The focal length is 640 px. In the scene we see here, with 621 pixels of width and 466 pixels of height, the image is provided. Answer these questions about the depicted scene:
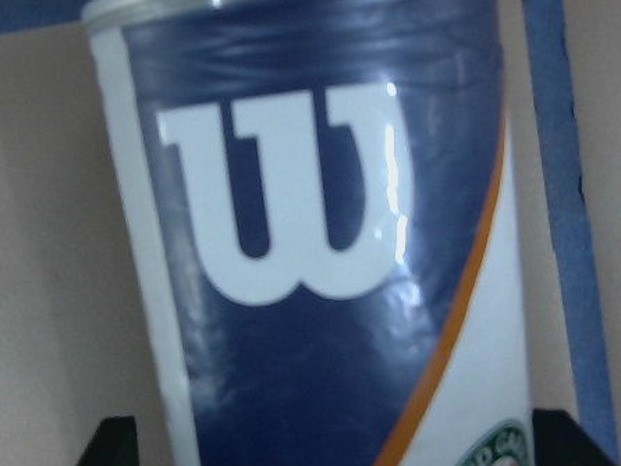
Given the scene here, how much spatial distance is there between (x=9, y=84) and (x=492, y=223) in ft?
0.378

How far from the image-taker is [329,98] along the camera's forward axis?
112 mm

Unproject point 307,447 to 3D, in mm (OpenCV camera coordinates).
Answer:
(-1, 41, 126)

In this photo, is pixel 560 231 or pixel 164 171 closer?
pixel 164 171

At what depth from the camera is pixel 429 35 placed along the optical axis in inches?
4.54

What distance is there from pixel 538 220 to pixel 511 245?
0.036m

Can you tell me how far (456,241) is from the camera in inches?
4.95

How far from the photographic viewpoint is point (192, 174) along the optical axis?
118 millimetres

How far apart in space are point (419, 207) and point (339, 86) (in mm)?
27

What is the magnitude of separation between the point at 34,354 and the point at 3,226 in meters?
0.034

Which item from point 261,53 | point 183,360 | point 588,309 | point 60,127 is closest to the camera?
point 261,53

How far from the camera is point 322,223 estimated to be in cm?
11.7

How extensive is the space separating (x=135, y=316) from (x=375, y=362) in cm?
7.0

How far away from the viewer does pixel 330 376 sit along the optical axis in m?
0.123

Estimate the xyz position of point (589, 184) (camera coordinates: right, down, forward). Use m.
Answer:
(0.071, -0.013, 0.166)

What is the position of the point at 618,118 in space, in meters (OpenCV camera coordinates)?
(0.076, -0.028, 0.161)

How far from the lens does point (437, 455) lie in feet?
0.432

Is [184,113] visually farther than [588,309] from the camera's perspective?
No

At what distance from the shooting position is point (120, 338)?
16.5 cm

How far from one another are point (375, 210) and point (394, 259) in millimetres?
10

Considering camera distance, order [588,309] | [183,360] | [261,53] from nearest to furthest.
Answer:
[261,53], [183,360], [588,309]

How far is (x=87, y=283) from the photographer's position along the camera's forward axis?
0.528 ft

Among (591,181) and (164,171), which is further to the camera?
(591,181)
